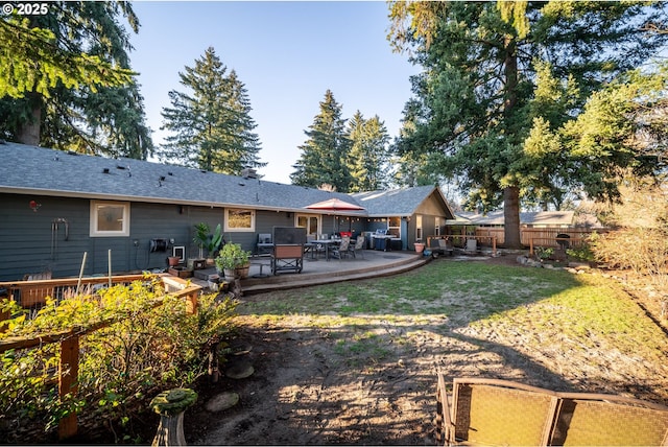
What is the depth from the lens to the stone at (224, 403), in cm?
272.3
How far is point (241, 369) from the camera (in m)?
3.223
